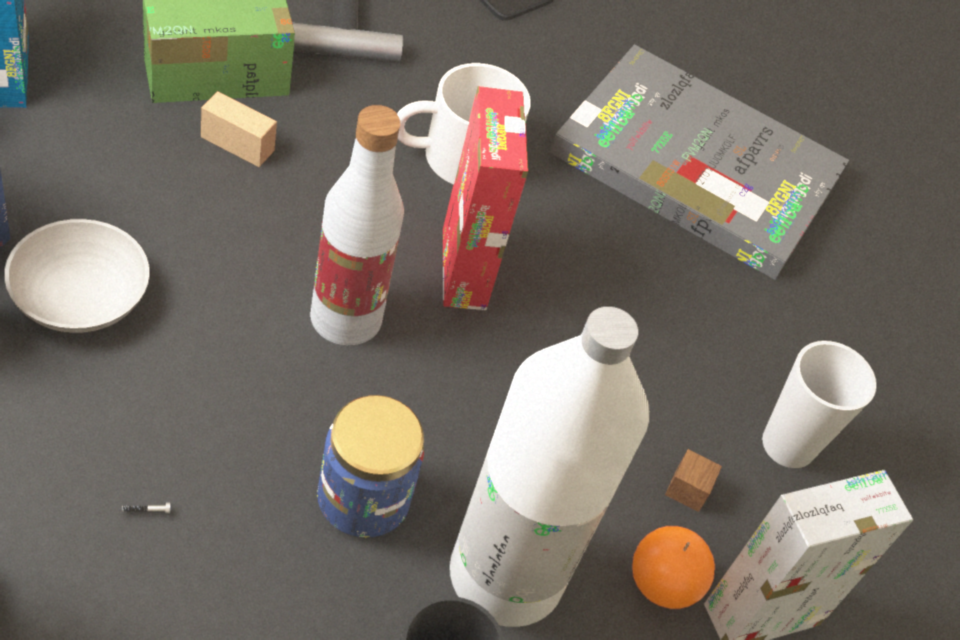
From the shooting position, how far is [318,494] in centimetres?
102.2

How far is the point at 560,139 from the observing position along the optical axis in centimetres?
128.3

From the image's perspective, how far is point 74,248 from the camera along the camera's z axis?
1.12 metres

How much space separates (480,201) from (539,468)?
0.29 metres

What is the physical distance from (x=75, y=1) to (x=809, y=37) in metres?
0.77

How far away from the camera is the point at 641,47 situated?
1.42 m

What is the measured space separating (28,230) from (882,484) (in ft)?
2.33

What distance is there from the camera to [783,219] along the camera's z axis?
1.27 m

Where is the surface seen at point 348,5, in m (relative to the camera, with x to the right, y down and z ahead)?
(-0.129, -0.309, 1.338)

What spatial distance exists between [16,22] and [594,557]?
649 millimetres

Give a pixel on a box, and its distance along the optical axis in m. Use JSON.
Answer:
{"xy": [217, 48], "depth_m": 1.215}

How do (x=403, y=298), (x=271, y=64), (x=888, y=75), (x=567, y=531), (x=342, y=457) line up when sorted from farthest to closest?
(x=888, y=75) > (x=271, y=64) > (x=403, y=298) > (x=342, y=457) > (x=567, y=531)

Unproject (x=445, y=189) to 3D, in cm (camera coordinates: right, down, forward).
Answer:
(-3.2, -12.0, 124.9)

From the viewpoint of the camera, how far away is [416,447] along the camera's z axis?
0.96 metres

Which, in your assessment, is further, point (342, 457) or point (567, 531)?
point (342, 457)

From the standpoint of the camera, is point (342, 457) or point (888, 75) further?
point (888, 75)

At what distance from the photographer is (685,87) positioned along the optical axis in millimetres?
1354

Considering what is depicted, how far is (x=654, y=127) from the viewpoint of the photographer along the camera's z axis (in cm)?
131.1
